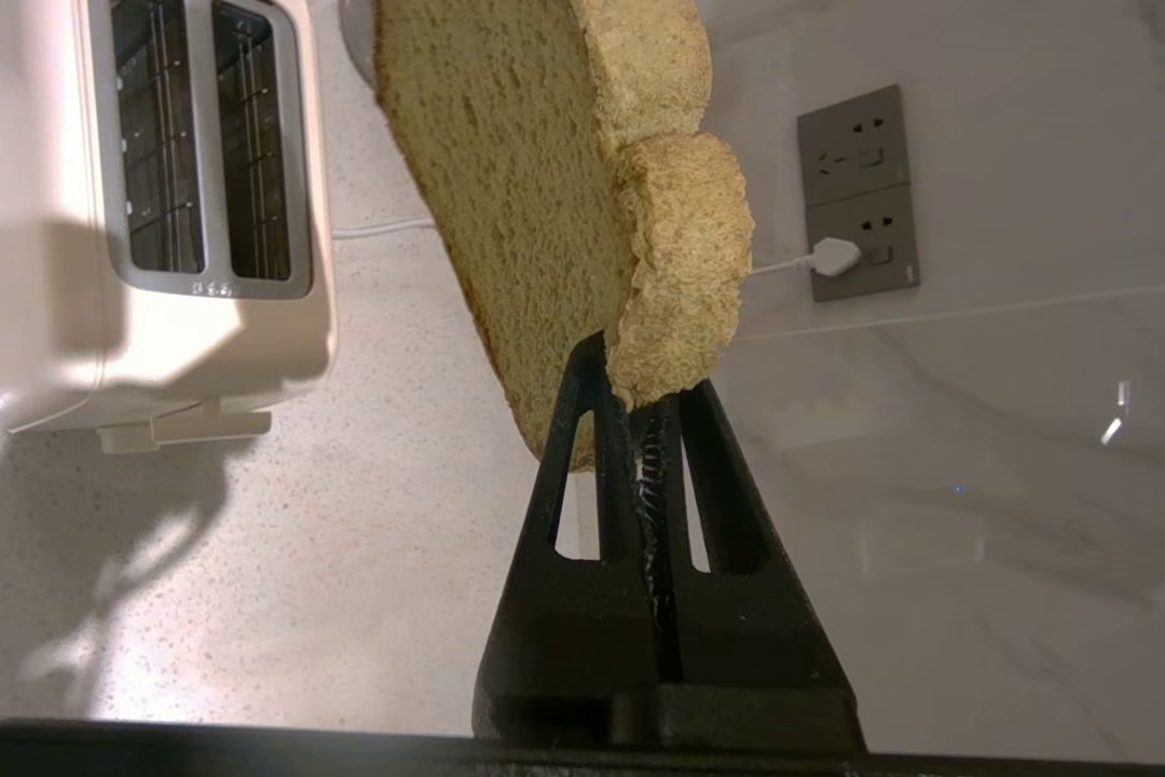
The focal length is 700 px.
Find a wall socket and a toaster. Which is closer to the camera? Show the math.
Wall socket: at (854, 158), depth ≈ 59.0 cm
Toaster: at (135, 133), depth ≈ 28.3 cm
Comparison: 28.3 < 59.0
Closer to the camera: toaster
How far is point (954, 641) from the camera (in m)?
0.540
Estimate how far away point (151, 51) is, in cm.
29.0
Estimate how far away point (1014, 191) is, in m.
0.522
